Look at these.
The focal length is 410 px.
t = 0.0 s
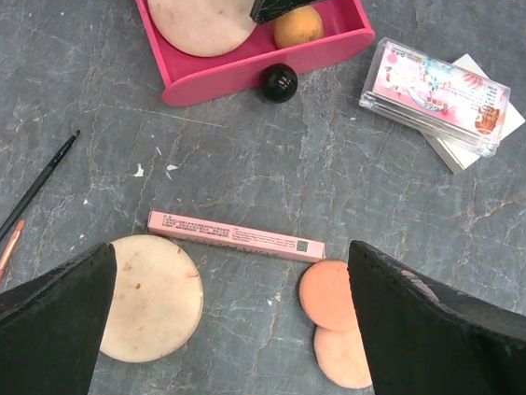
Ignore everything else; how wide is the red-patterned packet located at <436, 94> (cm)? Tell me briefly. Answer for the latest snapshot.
Looks like 6.3 cm.
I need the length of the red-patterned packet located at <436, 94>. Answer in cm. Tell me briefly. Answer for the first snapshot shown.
Around 11.9 cm long.
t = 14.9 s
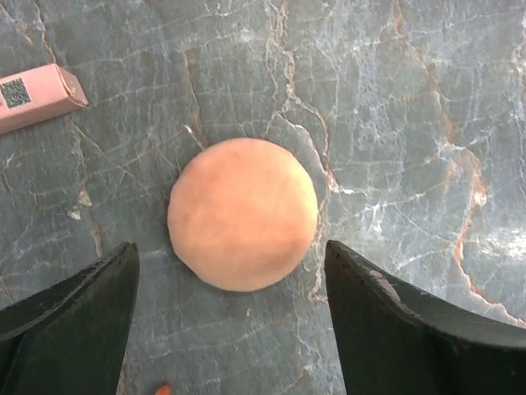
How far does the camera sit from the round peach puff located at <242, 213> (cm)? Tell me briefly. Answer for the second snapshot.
I'd estimate 15.3 cm.
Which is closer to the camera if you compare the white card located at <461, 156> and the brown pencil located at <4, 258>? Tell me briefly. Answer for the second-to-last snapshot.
The brown pencil is in front.
